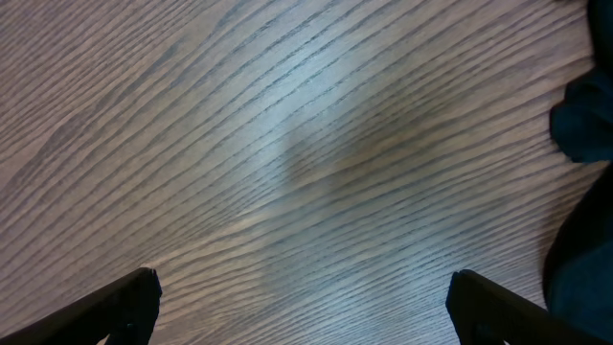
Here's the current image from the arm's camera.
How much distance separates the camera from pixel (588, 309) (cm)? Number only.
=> 20.1
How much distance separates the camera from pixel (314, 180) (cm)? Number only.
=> 21.0
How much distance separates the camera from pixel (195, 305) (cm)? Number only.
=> 24.7
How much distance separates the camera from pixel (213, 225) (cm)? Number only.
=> 22.8
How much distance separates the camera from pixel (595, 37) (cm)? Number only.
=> 17.2
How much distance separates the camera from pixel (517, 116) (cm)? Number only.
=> 18.6
